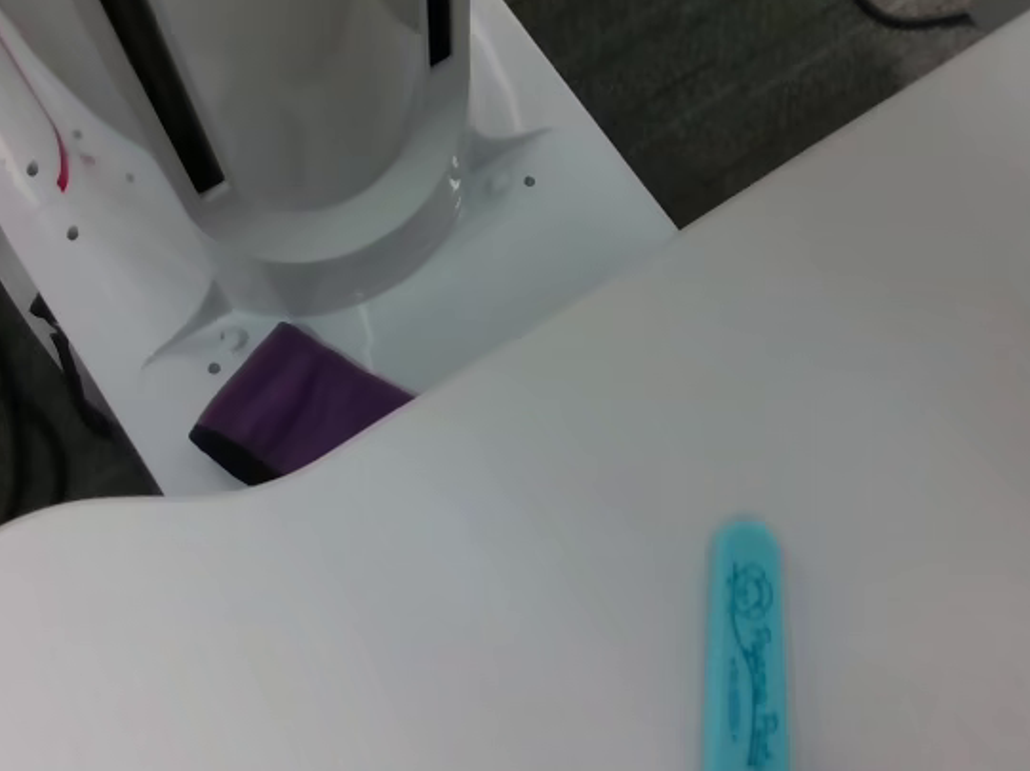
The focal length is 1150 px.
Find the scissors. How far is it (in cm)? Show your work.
Pixel: (747, 674)
Edges: (705, 672), (785, 672)
Apparent size = 785 - 705 = 80 px
Real size: about 1.6 cm
Depth = focal length * real size / apparent size = 1150 * 1.6 / 80 = 23.0 cm
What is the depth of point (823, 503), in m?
0.25
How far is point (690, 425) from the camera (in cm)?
25.8
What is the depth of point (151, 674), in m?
0.24
